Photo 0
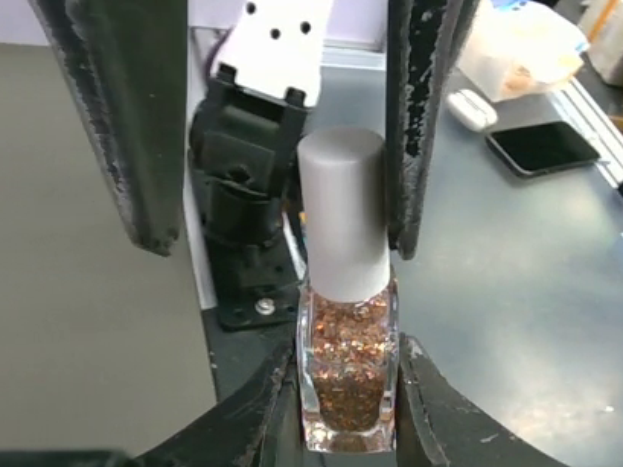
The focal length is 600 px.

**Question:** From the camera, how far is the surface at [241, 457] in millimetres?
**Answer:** That's 77 millimetres.

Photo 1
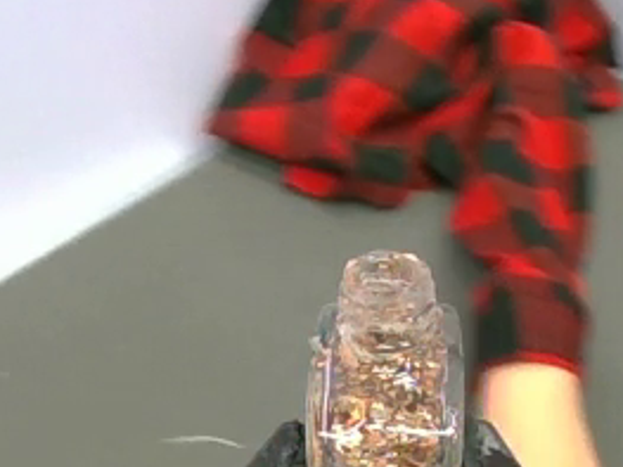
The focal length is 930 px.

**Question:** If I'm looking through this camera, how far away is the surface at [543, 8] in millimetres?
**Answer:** Estimated at 669 millimetres.

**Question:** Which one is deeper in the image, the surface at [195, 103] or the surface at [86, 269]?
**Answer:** The surface at [195, 103] is farther.

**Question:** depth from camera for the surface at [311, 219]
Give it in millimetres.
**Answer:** It's roughly 615 millimetres from the lens.

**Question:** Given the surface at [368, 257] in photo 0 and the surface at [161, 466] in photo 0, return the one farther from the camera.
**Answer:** It's the surface at [368, 257] in photo 0.

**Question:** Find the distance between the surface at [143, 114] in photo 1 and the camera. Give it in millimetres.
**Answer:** It's about 671 millimetres away.

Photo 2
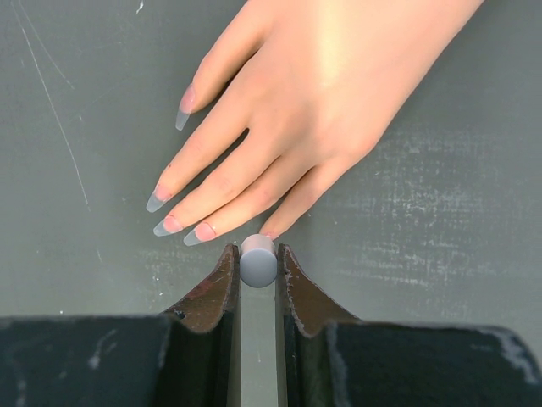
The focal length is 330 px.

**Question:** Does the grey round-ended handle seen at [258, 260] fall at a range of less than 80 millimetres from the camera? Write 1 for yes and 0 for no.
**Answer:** 0

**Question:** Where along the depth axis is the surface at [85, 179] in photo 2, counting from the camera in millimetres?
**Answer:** 201 millimetres or so.

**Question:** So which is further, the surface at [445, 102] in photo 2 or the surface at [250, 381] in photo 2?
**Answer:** The surface at [250, 381] in photo 2 is more distant.

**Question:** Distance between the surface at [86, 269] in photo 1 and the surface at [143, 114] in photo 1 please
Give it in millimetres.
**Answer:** Somewhere around 129 millimetres.

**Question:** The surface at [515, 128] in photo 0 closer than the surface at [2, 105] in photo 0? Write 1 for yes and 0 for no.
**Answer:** 0

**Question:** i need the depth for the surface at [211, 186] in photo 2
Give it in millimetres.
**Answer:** Estimated at 169 millimetres.

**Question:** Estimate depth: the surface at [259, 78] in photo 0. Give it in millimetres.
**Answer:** About 383 millimetres from the camera.

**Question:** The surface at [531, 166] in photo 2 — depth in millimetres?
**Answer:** About 158 millimetres.

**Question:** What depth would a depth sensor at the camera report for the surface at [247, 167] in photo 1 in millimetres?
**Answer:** Close to 671 millimetres.

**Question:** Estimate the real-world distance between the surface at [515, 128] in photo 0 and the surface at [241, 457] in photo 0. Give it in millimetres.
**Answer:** They're about 709 millimetres apart.

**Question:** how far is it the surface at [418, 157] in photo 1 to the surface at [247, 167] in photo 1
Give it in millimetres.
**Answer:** approx 128 millimetres

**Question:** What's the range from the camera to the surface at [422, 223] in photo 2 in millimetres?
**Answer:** It's roughly 172 millimetres from the lens.

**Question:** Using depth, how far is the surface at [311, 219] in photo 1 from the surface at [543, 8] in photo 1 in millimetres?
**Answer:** Looks like 231 millimetres.

